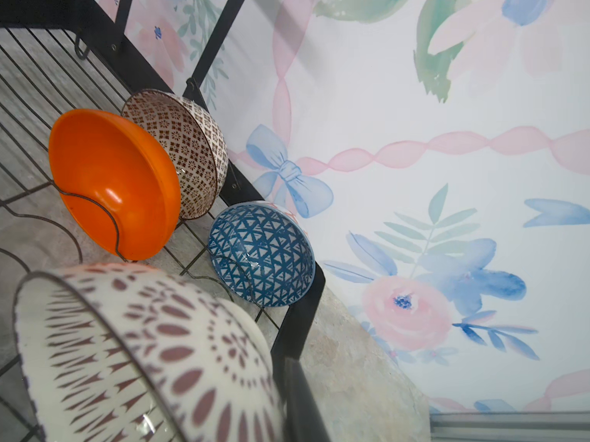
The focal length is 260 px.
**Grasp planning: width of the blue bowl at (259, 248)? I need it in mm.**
about 117 mm

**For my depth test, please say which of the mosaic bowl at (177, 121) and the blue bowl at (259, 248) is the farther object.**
the blue bowl

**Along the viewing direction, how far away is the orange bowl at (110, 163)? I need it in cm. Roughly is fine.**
about 22 cm

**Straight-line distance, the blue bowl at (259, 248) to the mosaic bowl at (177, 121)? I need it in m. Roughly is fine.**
about 0.16 m

